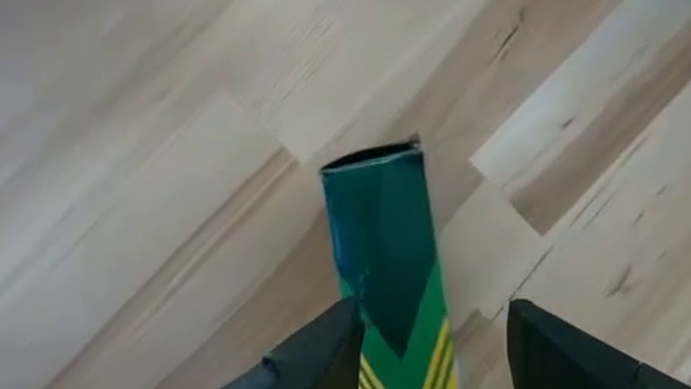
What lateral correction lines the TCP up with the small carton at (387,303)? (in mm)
left by 13 millimeters

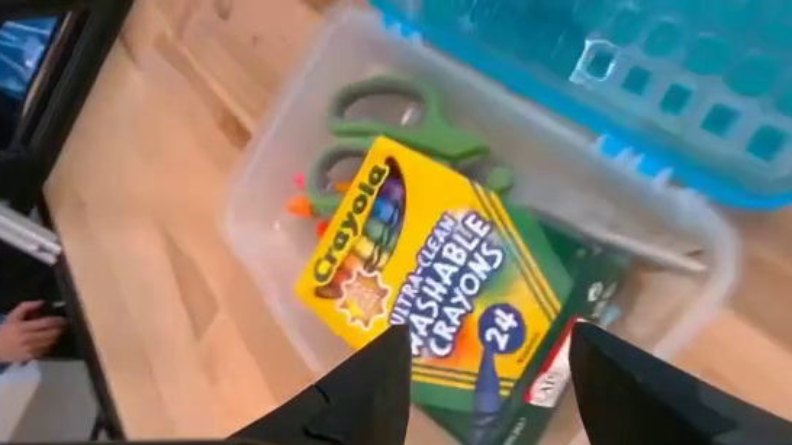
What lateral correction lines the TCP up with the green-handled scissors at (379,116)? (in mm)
left by 49 millimeters

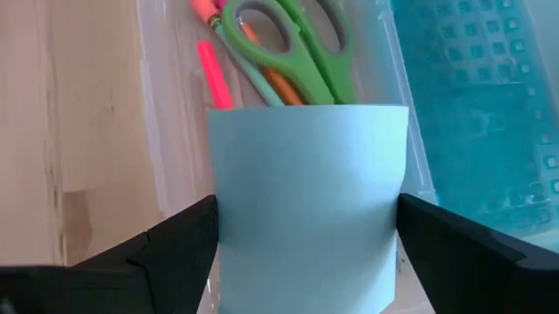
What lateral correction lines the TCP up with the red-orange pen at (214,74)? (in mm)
left by 53 millimeters

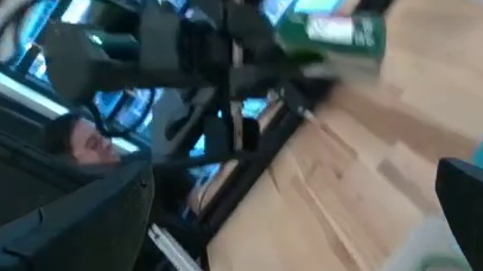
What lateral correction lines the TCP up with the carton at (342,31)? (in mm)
right by 48 millimeters

